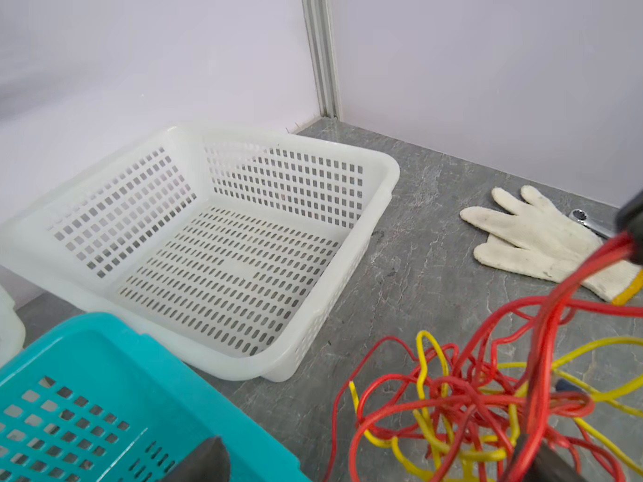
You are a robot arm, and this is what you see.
If the camera wanted to lean toward the white glove at (537, 244), which way would it lean, right or left?
right
Which way should the wrist camera pan, left or right, to bring the white basket at (206, 236) to the middle of the image?
left
Hooking the teal basket at (41, 456) and towing it rightward across the picture would take it which way, toward the centre or away from the centre?
toward the centre
